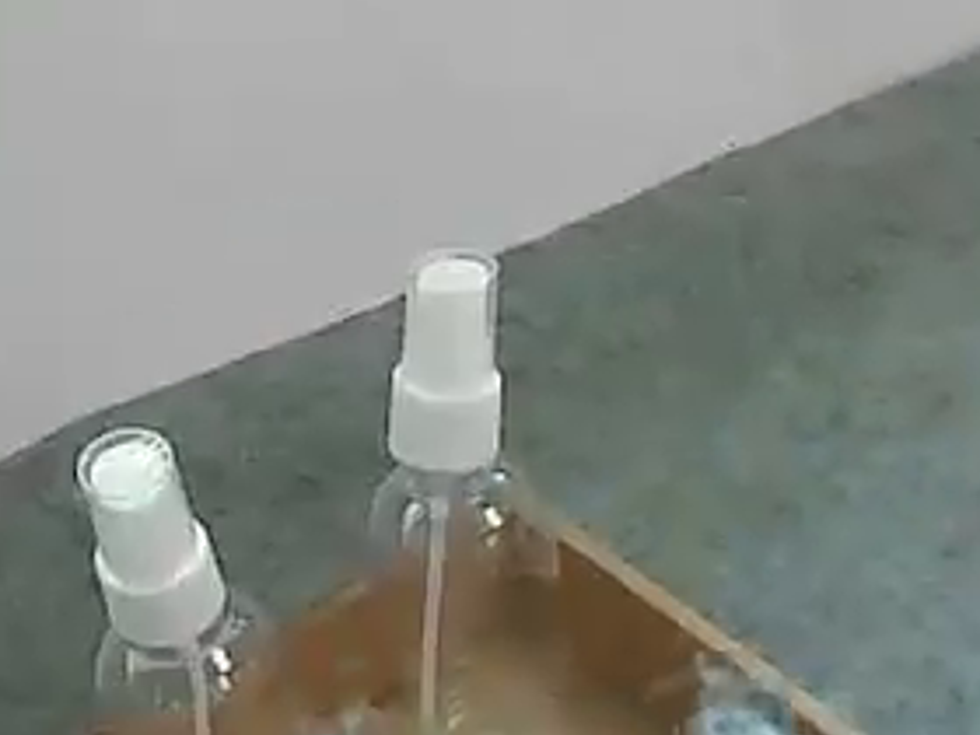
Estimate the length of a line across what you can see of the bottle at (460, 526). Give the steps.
Physical span ≈ 3.2 cm
Edge pixels: (376, 543), (521, 515)
Span in pixels = √((521 - 376)² + (543 - 515)²) = 148 px
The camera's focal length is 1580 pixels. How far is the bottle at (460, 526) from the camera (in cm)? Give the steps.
Distance from the camera = focal length × physical span / span in pixels = 1580 × 3.2 / 148 = 34.2 cm
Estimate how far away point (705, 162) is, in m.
0.59
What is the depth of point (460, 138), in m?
0.54
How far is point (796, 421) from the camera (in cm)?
48.1
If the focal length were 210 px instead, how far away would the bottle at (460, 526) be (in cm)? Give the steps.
Distance from the camera = focal length × physical span / span in pixels = 210 × 3.2 / 148 = 4.5 cm
